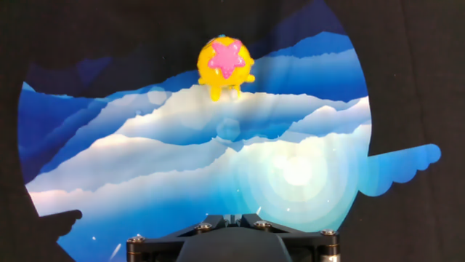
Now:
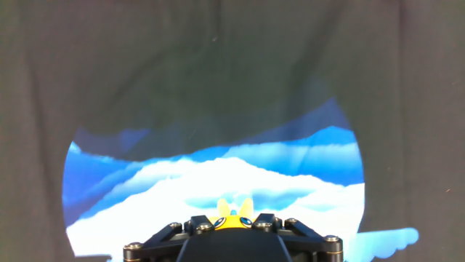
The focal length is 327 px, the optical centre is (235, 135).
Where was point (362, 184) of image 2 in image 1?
[366, 98]
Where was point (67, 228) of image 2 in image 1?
[27, 184]
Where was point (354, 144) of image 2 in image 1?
[352, 51]
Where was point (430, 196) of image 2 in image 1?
[448, 104]
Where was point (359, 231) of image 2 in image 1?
[370, 154]
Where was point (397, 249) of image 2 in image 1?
[418, 171]
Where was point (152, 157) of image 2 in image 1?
[116, 91]
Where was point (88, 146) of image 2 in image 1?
[42, 84]
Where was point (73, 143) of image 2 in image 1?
[25, 82]
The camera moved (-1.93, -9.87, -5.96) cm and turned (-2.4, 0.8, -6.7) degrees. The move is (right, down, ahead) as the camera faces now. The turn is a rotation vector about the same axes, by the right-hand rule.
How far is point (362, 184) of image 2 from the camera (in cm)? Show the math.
Match in image 1: (366, 98)
Lens distortion: small
Corrected for the turn = (366, 98) rotated by (2.4, -0.8, 6.7) degrees = (366, 100)
Shift in y = 100 - 184 = -84 px
Pixels from centre = 100 - 135 = -35 px
Depth = (focal length * move down - pixels from centre * move ahead) / shift = (327 * (-9.87) - (-35) * (-5.96)) / (-84) = (-3227.49 - 208.6) / (-84) = -3436.09 / (-84) = 40.9 cm
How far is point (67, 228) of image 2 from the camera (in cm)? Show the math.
Match in image 1: (27, 184)
Lens distortion: small
Corrected for the turn = (27, 184) rotated by (2.4, -0.8, 6.7) degrees = (18, 146)
Shift in y = 146 - 228 = -82 px
Pixels from centre = 146 - 135 = 11 px
Depth = (focal length * move down - pixels from centre * move ahead) / shift = (327 * (-9.87) - 11 * (-5.96)) / (-82) = (-3227.49 - (-65.56)) / (-82) = -3161.93 / (-82) = 38.6 cm
